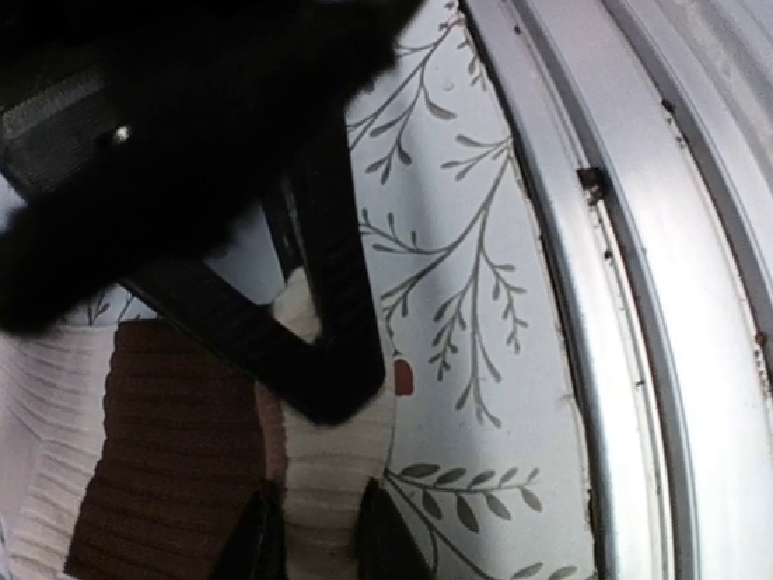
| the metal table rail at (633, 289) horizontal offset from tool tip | 6.8 cm to the right |
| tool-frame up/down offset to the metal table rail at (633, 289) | 4.4 cm up |
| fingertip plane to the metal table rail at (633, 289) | 1.7 cm |
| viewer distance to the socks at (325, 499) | 8.3 cm |
